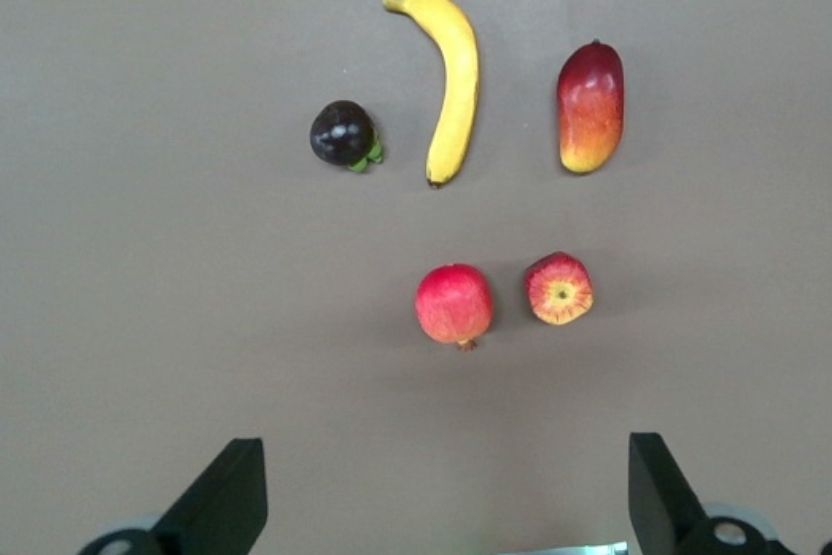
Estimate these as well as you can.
In a per-half count of items, which half's total, right or left, does the apple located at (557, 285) not add to?
Left.
Does the apple appear somewhere other than left of the photo's centre?
Yes.
